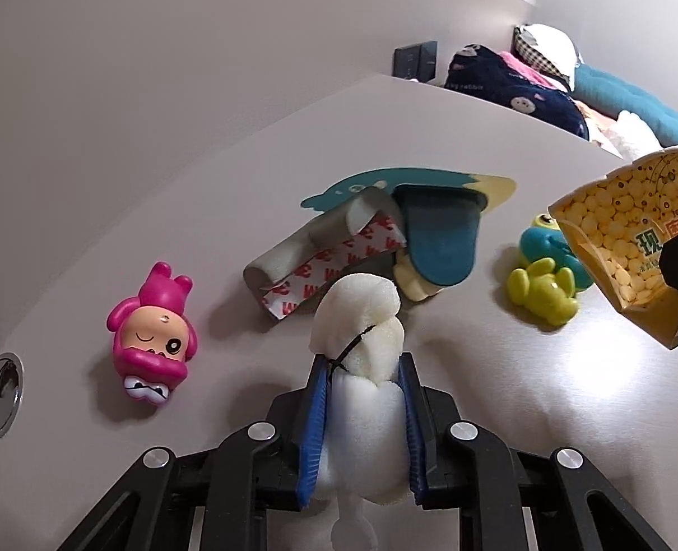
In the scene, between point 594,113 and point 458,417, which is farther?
point 594,113

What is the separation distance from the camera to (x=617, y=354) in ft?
0.49

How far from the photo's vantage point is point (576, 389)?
13.9cm

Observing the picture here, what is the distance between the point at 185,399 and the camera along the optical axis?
5.67 inches

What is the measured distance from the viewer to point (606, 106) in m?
1.22

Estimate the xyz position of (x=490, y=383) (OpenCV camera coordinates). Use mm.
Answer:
(71, 51, 146)

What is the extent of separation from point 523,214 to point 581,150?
20.7 centimetres

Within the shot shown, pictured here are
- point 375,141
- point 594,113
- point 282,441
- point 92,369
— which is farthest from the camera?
point 594,113

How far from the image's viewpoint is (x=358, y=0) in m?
0.33

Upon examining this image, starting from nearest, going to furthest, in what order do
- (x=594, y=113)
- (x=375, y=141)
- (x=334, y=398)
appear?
(x=334, y=398), (x=375, y=141), (x=594, y=113)

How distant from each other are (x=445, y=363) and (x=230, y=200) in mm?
186

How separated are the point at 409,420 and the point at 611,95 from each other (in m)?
2.01

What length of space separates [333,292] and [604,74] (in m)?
2.21

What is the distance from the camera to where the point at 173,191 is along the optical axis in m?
0.26

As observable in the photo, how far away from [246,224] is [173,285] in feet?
0.26

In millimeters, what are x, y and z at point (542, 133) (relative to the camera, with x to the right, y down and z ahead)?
(244, -178, 343)

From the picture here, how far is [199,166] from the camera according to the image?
0.28 m

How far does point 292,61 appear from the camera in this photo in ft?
1.02

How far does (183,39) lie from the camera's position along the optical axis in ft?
0.65

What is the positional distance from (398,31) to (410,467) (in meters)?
0.57

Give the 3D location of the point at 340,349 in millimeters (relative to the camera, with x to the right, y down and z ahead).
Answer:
(0, 23, 106)

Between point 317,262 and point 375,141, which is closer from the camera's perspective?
point 317,262

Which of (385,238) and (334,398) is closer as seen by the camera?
(334,398)
